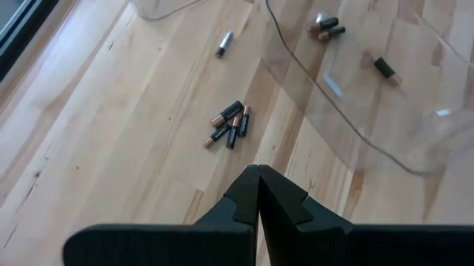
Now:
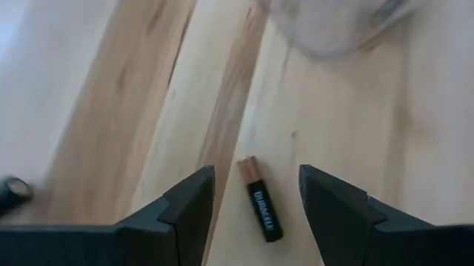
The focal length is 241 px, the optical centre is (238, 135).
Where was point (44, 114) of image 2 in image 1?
[244, 77]
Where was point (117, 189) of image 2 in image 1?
[268, 106]
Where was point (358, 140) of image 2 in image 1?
[361, 101]
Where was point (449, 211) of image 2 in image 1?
[397, 133]
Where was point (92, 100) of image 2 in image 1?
[260, 74]
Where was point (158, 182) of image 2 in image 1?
[283, 105]
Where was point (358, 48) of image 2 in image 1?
[364, 65]
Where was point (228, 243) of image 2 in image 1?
[307, 130]
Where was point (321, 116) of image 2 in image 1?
[346, 90]
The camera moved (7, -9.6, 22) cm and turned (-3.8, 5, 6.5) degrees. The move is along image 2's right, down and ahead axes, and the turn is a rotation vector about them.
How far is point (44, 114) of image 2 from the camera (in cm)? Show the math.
Match in image 1: (244, 77)
Lens distortion: small
With the camera's turn undone = (244, 77) rotated by (3.8, -5, -6.5) degrees = (215, 61)
Shift in x = 215 − 44 = 171 px
Pixels from centre = 215 − 238 = -23 px
Depth = (focal length × move right − pixels from centre × move ahead) / shift = (241 × 7 − (-23) × 22) / 171 = (1687 − (-506)) / 171 = 2193 / 171 = 12.8 cm
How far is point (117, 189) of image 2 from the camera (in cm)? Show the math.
Match in image 1: (268, 106)
Lens distortion: small
With the camera's turn undone = (268, 106) rotated by (3.8, -5, -6.5) degrees = (243, 88)
Shift in x = 243 − 117 = 126 px
Pixels from centre = 243 − 238 = 5 px
Depth = (focal length × move right − pixels from centre × move ahead) / shift = (241 × 7 − 5 × 22) / 126 = (1687 − 110) / 126 = 1577 / 126 = 12.5 cm
